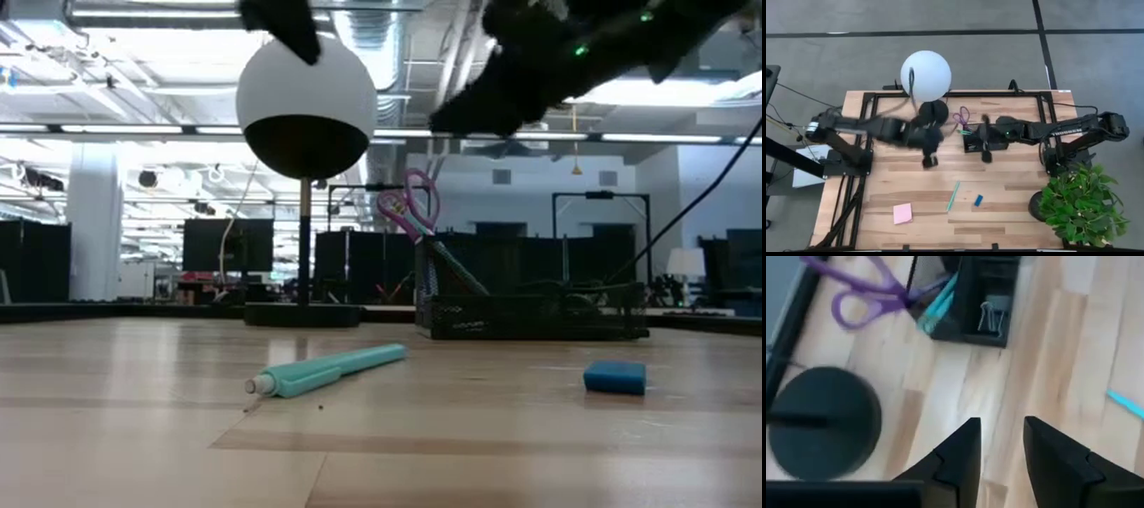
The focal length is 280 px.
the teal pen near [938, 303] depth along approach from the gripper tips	20.1 centimetres
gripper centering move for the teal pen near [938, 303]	left: 5.3 centimetres, then up: 3.5 centimetres
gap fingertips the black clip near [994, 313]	27.7 centimetres
